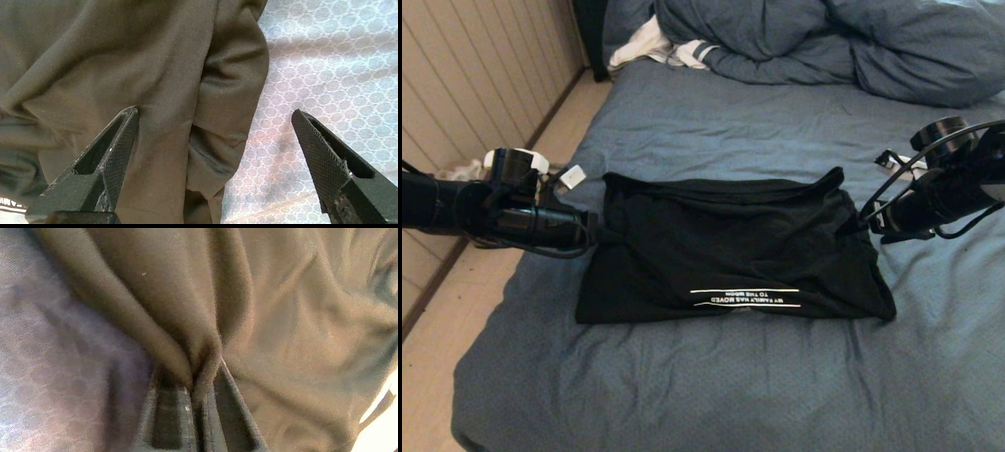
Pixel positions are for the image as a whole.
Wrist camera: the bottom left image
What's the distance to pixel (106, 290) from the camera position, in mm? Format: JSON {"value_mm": 107}
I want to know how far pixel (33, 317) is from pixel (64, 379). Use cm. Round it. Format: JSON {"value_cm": 2}
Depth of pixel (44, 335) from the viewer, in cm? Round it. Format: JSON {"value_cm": 10}
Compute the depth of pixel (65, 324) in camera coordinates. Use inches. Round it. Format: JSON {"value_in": 4}
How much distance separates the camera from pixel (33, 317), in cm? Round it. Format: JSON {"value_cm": 10}
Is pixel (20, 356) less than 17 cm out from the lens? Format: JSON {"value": true}
